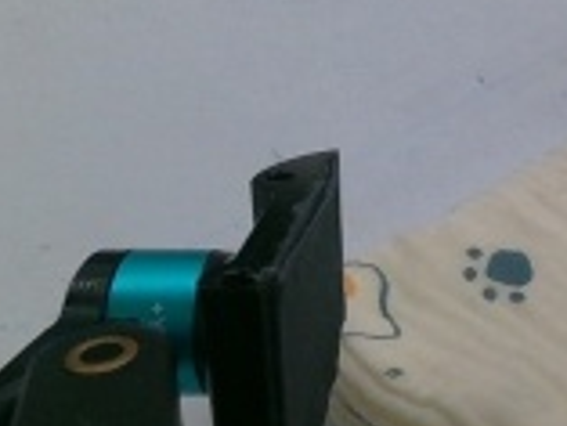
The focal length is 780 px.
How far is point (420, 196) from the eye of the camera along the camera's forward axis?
0.662 feet

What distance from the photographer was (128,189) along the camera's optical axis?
0.207m

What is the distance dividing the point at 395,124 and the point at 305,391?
14.4 centimetres

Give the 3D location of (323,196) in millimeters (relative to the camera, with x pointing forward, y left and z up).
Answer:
(92, -5, 2)

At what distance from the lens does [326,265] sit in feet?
0.306

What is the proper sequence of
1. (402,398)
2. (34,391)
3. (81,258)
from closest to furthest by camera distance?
1. (34,391)
2. (402,398)
3. (81,258)

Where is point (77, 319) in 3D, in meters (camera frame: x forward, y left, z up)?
(0.081, 0.019, -0.010)

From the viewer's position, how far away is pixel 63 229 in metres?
0.201

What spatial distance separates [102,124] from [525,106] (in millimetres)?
118

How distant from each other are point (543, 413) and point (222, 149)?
4.54 inches

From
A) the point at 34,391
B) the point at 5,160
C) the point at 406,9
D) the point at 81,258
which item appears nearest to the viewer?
the point at 34,391

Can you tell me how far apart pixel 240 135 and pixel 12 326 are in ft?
0.238

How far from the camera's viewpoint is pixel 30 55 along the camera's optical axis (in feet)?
0.785

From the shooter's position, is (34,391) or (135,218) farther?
(135,218)

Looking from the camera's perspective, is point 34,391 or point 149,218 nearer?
point 34,391

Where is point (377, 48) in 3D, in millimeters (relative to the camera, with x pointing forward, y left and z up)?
(237, -29, 50)

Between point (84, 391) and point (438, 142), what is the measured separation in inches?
6.35

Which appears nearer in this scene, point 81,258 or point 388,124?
point 81,258

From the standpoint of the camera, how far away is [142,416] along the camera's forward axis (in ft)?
0.208

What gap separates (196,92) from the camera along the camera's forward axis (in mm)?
228

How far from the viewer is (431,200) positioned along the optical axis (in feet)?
0.659

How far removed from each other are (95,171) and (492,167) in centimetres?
10.3

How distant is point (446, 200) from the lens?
20.1 centimetres
